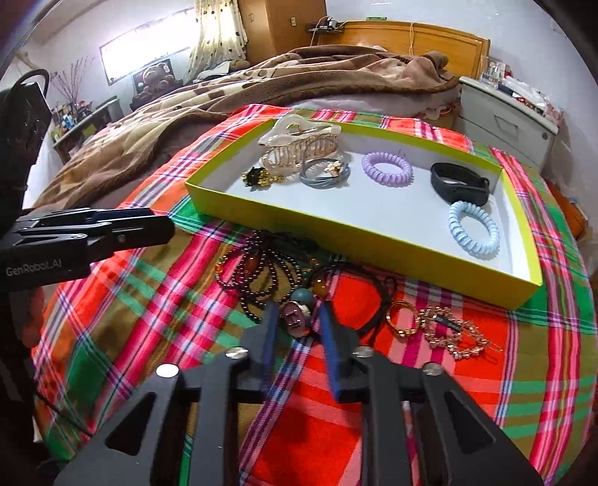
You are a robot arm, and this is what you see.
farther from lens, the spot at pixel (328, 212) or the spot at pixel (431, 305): The spot at pixel (328, 212)
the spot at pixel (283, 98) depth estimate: 462 mm
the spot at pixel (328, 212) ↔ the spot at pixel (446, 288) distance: 102 mm
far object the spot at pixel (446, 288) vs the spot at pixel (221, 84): The spot at pixel (221, 84)
